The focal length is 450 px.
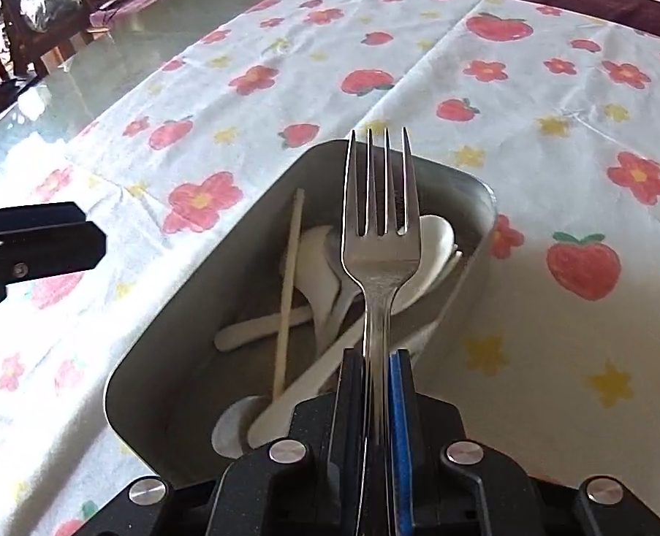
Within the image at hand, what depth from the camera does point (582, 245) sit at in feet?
0.833

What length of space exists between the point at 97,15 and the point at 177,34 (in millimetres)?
1026

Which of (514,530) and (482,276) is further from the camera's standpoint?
(482,276)

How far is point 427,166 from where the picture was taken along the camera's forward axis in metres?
0.247

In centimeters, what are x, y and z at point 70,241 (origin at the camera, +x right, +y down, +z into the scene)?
(-9.6, -0.9, 14.6)

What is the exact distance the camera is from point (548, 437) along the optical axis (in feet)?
0.633

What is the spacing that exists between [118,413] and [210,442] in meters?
0.054

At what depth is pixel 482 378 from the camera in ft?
0.722

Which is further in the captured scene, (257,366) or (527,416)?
(257,366)

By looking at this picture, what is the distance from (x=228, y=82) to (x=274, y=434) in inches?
15.34

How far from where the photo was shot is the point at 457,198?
245 mm

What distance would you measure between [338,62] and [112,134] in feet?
0.864

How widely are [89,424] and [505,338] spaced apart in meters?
0.256

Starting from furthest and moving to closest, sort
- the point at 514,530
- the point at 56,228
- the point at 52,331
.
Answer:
the point at 52,331
the point at 56,228
the point at 514,530

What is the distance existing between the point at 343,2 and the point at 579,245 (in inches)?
19.49

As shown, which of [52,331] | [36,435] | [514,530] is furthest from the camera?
[52,331]

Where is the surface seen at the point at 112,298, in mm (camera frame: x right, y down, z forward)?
(-160, 23, 302)

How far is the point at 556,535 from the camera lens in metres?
0.062

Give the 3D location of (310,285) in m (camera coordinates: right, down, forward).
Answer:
(-0.011, 0.010, 0.248)

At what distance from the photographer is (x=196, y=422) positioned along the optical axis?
23.4 centimetres

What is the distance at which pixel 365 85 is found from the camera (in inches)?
15.94

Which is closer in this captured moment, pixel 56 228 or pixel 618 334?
pixel 56 228

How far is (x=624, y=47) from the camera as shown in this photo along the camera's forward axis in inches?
15.59
